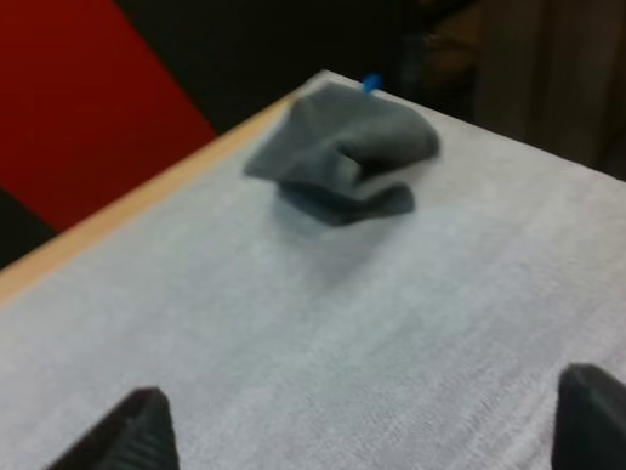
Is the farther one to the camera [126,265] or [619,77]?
[619,77]

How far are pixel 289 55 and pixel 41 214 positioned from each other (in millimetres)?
498

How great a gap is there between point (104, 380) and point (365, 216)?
0.958 feet

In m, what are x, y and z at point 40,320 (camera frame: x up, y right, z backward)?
(-0.080, -0.257, -0.704)

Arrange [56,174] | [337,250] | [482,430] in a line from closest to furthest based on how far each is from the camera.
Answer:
[482,430] → [337,250] → [56,174]

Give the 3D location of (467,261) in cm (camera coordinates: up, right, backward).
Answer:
(-2.4, 14.1, -67.3)

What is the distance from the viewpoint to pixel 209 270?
2.358 feet

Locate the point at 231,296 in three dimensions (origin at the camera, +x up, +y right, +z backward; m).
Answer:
(-0.058, -0.076, -0.687)

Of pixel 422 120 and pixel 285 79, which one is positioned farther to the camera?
pixel 285 79

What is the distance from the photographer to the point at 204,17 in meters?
1.149

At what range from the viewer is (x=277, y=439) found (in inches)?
22.30

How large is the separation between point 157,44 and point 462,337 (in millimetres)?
720

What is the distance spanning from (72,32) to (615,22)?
2.765ft

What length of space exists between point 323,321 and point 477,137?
11.72 inches

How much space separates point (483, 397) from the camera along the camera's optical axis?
0.564 metres

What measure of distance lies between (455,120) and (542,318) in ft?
1.003

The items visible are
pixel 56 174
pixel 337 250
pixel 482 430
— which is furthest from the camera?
pixel 56 174

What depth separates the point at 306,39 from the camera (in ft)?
4.309

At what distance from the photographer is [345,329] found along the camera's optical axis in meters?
0.636

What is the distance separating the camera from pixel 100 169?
1.157 meters

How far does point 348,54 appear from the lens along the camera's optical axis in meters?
1.400

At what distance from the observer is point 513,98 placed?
1.536m

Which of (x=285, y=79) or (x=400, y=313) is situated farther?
(x=285, y=79)
